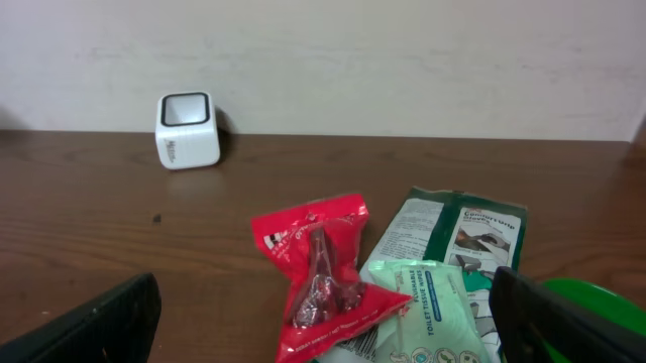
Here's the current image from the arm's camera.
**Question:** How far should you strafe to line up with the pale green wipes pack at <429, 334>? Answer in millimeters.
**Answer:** Measured left/right from the fingertips, the pale green wipes pack at <429, 334> sits 74 mm right.

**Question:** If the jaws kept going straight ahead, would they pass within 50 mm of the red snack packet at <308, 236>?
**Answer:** nope

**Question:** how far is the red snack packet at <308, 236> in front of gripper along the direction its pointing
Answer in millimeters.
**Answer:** The approach depth from the fingertips to the red snack packet at <308, 236> is about 155 mm.

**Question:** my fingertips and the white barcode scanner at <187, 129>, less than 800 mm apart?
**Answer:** yep

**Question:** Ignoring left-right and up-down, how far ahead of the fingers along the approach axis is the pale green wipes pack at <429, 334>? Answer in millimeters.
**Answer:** The pale green wipes pack at <429, 334> lies ahead of the gripper tips, along the gripper axis, by 88 mm.

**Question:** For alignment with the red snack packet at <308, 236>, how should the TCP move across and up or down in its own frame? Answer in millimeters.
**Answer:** The alignment correction needed for the red snack packet at <308, 236> in the tool frame is 11 mm left and 84 mm down.

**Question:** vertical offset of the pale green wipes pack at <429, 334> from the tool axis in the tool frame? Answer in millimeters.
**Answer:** From the hand camera's perspective, the pale green wipes pack at <429, 334> is offset from the gripper centerline by 118 mm down.

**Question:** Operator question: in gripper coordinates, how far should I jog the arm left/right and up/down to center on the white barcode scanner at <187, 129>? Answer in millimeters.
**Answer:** To center the white barcode scanner at <187, 129> on the tool axis, the gripper moves 195 mm left and 58 mm down.

